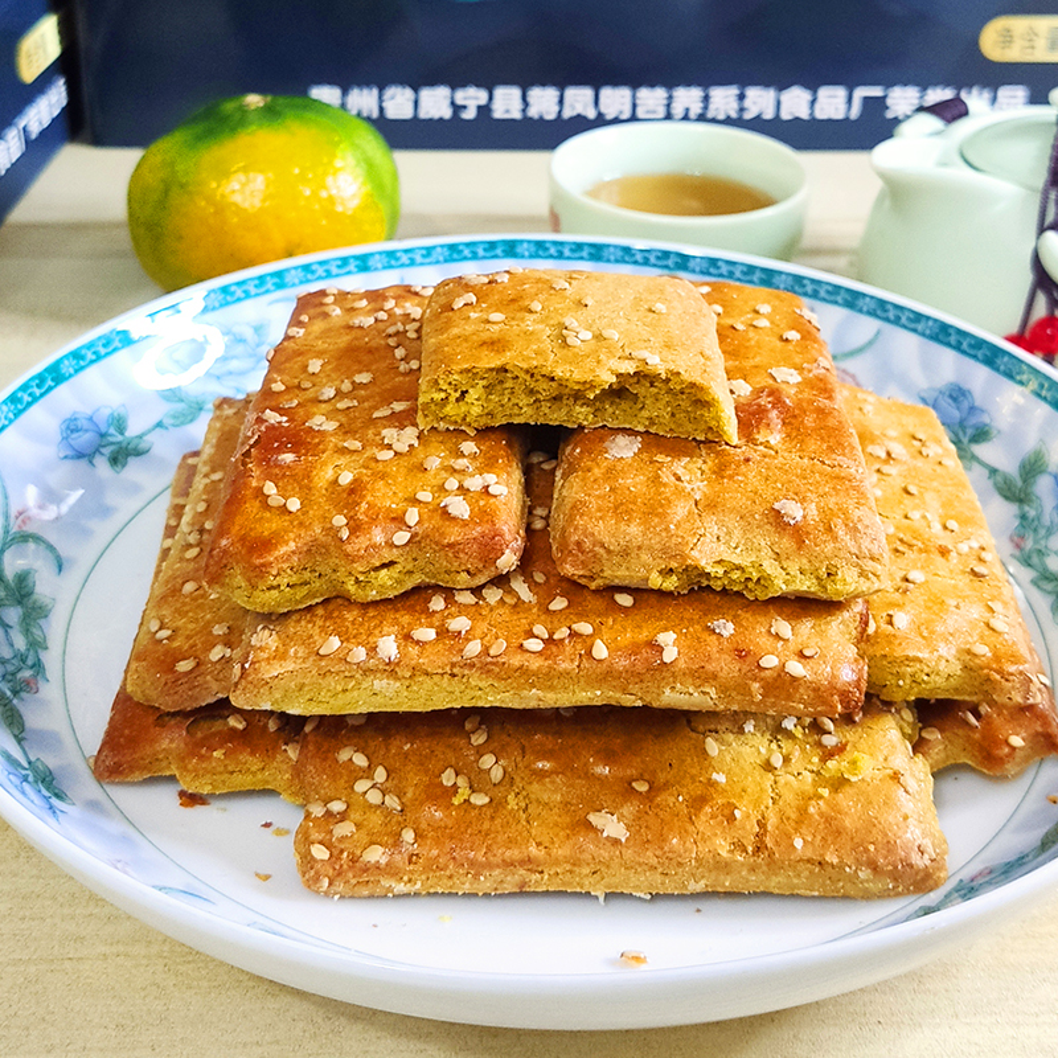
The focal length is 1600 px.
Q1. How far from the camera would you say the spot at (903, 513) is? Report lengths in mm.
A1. 287

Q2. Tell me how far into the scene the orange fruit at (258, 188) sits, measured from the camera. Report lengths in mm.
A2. 373

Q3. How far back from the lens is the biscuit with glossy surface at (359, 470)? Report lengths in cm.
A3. 26.4

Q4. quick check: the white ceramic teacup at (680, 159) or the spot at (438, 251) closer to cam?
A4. spot at (438, 251)

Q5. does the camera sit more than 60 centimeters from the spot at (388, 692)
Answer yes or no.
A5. No.

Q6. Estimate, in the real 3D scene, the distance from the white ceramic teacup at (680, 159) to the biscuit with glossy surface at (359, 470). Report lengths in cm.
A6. 20.1

